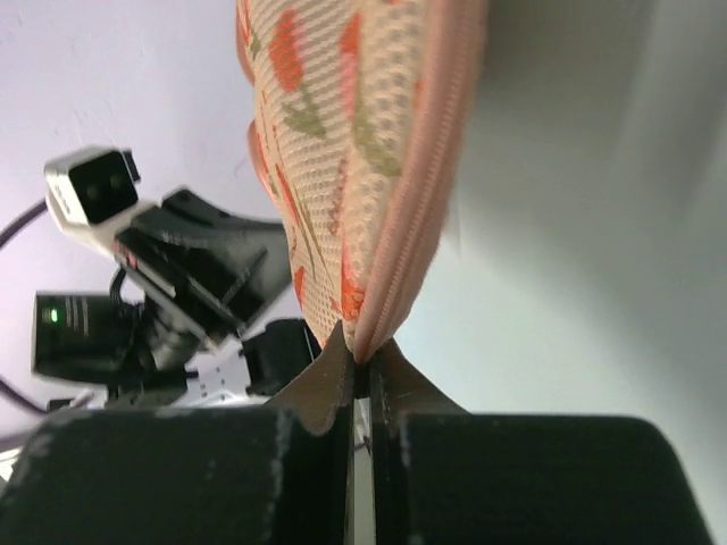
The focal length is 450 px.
In this picture, how far from the camera is the spot at pixel column 134, row 217?
Answer:
~281 millimetres
distance camera the spot at pixel column 67, row 65
Answer:
~591 millimetres
Give an estimate of the distance between the spot at pixel column 507, row 169 and the spot at pixel column 95, row 211.
Answer:
~258 millimetres
Compute the norm of the vector from the spot at pixel column 467, row 374 to the spot at pixel column 67, row 65.
Answer:
~649 millimetres
